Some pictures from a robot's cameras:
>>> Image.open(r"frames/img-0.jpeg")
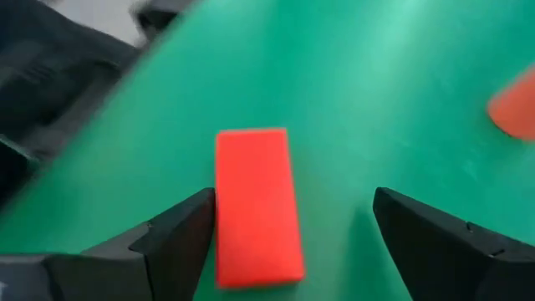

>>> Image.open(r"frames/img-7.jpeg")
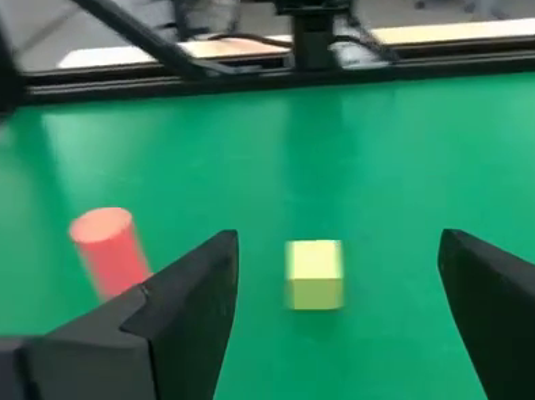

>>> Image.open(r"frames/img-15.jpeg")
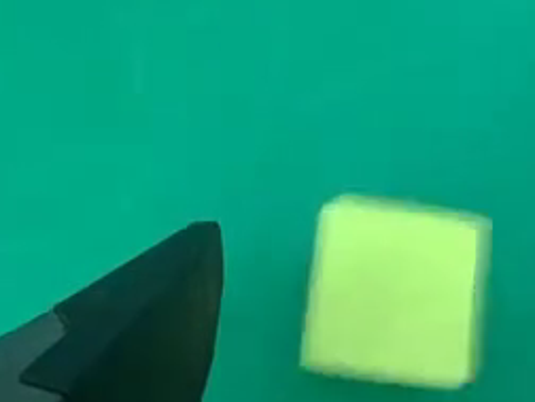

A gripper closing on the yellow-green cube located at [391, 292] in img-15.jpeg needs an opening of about 3 centimetres.
